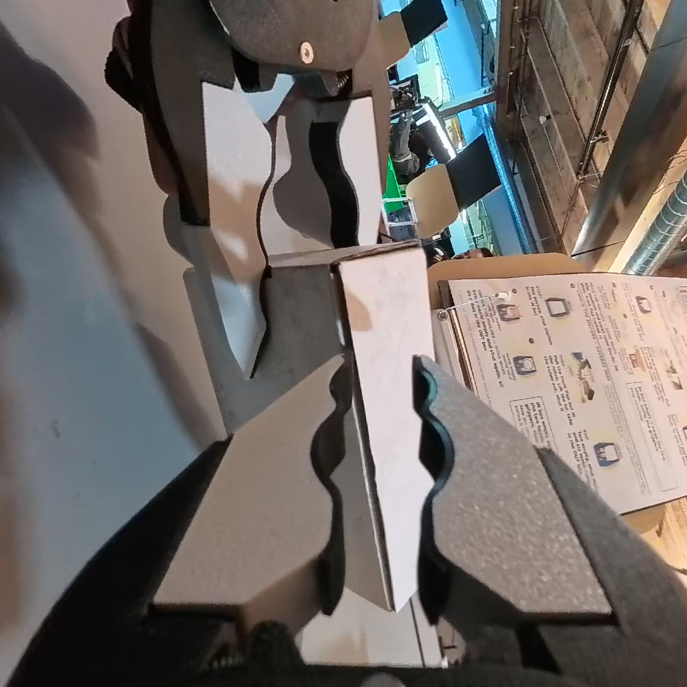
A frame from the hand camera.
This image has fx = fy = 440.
Input: What depth does the camera see the surface at x=245, y=474 at? No need to be exact.
Output: about 0.09 metres
Input: I need to know: is the surface at x=185, y=426 over 0.3 metres from the camera?
Output: nope
Input: Figure out the depth difference between the surface at x=43, y=0 and the closer surface at x=38, y=611
No need to be exact.
Output: about 0.10 metres
Input: Please tell me whether the surface at x=602, y=109 or the surface at x=615, y=390 is farther from the camera.
Output: the surface at x=602, y=109
Input: From where this photo was taken, how far away is the surface at x=416, y=153? No need to be exact.
Output: about 2.87 metres
